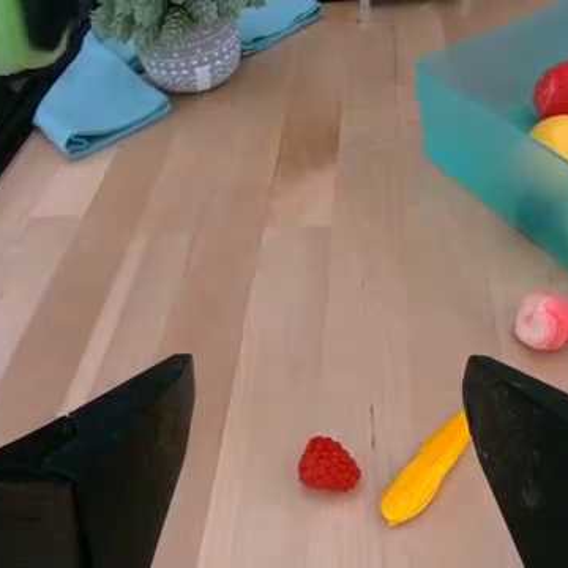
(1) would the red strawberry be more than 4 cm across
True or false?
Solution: False.
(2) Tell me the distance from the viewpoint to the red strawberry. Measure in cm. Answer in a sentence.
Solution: The red strawberry sits 22.1 cm from the camera.
